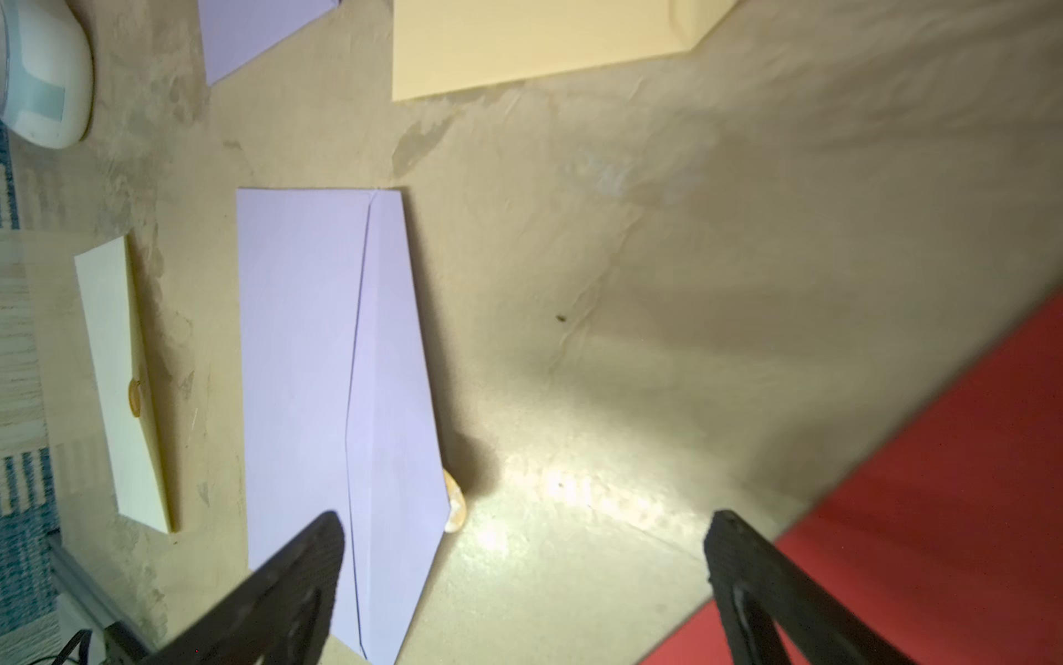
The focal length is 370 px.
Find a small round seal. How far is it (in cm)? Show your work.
Pixel: (455, 509)
Endpoints: (454, 478), (456, 532)
Apparent span = √((456 - 454)² + (532 - 478)²) = 54 px
Physical span ≈ 2.2 cm
Depth = focal length · physical span / apparent span = 370 · 2.2 / 54 = 15.1 cm
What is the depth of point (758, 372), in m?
0.105
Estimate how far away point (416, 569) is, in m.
0.174
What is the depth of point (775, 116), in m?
0.098
